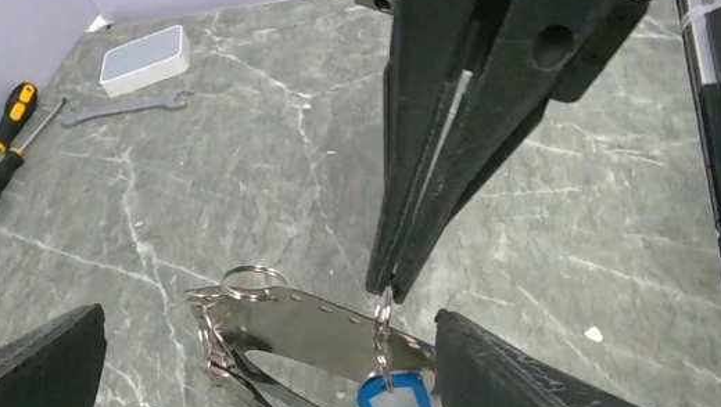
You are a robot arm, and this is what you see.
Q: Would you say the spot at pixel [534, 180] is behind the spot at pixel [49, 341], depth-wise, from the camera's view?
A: yes
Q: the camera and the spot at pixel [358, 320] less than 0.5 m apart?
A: yes
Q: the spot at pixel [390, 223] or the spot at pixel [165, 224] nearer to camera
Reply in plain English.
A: Pretty sure it's the spot at pixel [390, 223].
